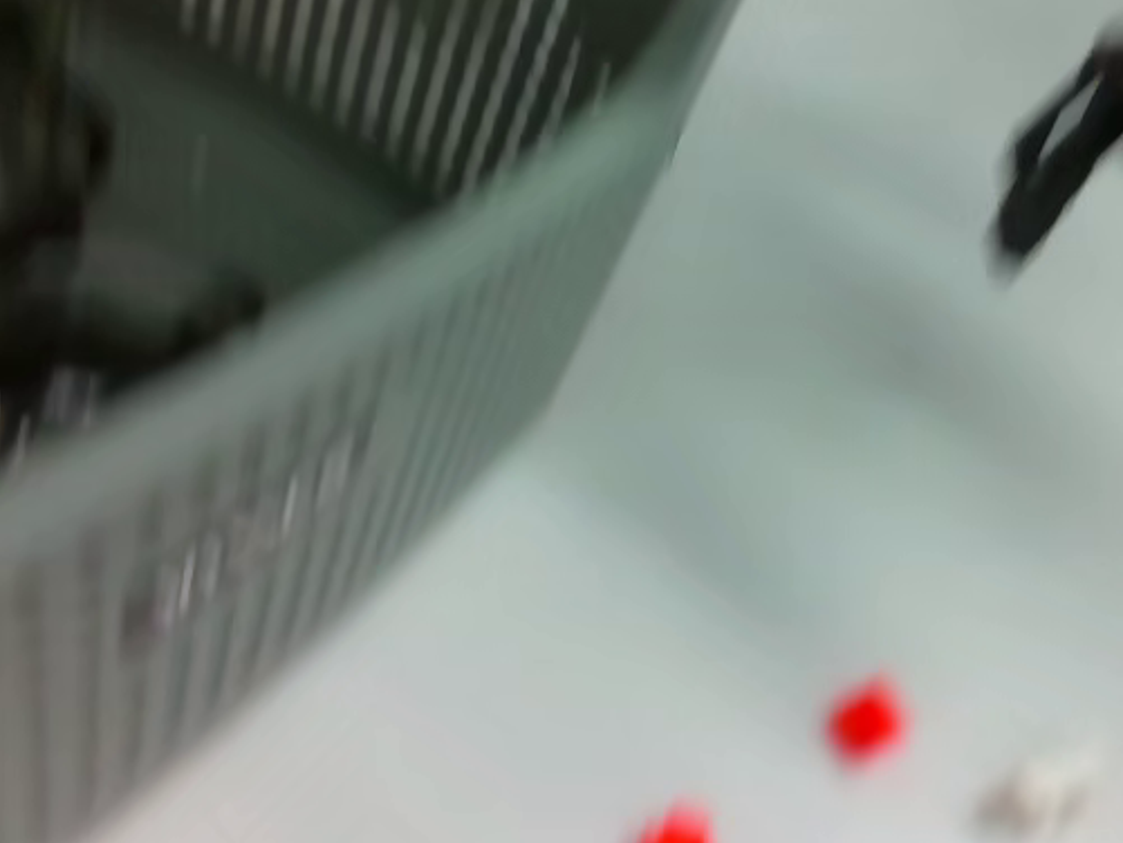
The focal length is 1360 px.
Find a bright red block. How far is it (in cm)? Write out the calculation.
Position in the image: (870, 716)
Edge pixels: (852, 691), (882, 751)
Size in the image = √((882 - 852)² + (751 - 691)²) = 67 px
Actual size ≈ 1.7 cm
Distance from the camera = focal length × actual size / size in the image = 1360 × 1.7 / 67 = 34.5 cm
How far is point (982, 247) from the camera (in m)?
0.555
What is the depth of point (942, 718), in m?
0.388
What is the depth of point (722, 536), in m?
0.406
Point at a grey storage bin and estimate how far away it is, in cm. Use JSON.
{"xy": [456, 39], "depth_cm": 39.5}
